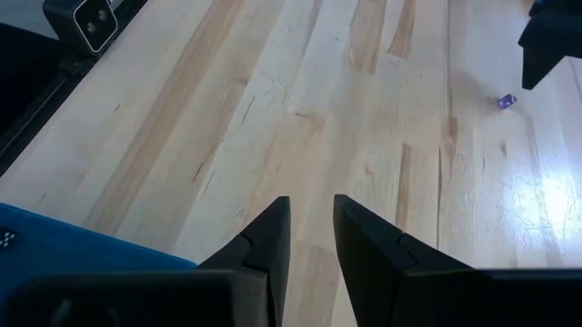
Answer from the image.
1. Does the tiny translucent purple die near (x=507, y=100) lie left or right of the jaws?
Right.
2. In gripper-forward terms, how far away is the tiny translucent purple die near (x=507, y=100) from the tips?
Approximately 28.9 centimetres.
